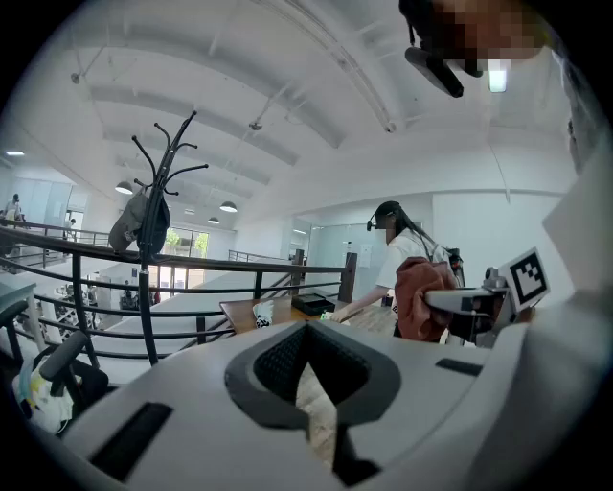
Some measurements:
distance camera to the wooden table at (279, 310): 0.97 metres
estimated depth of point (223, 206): 3.98 metres
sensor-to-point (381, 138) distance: 2.16 metres
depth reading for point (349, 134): 2.56 metres
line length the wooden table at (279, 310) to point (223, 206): 4.15 metres
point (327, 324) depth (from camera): 0.10 metres
